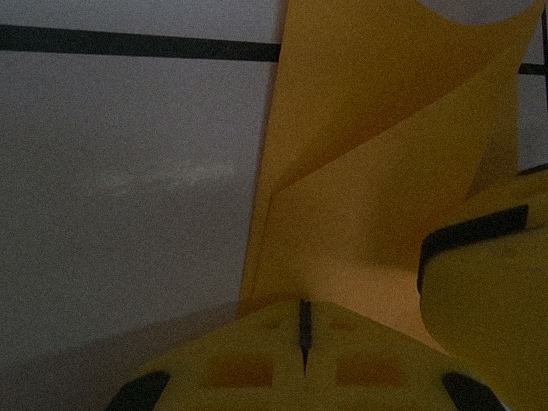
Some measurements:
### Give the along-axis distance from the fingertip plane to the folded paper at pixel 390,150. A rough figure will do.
25 mm

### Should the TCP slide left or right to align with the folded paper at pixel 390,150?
right

